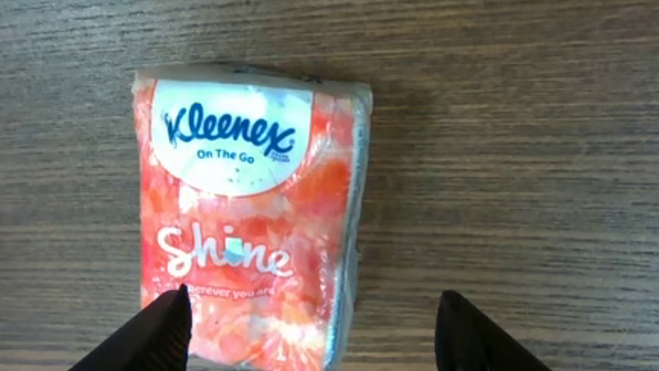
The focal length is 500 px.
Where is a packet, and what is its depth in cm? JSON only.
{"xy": [250, 135], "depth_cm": 10.8}
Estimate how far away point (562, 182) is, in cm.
12.4
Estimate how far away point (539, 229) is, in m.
0.13
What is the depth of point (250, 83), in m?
0.11
